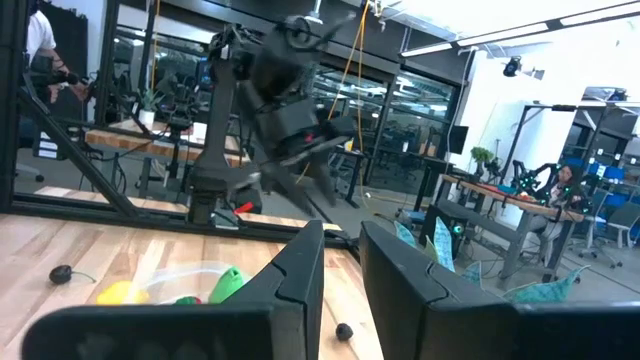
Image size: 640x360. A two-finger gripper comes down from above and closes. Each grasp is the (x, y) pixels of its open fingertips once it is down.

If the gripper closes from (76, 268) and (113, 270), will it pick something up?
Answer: No

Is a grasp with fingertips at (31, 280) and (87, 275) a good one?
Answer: Yes

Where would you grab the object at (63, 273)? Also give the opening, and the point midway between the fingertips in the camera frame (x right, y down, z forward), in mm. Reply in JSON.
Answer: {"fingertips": [[34, 277], [86, 278]], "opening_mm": 60, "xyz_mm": [-363, 141, 455]}

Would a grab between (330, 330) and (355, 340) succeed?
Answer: Yes

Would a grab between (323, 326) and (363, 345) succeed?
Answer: Yes

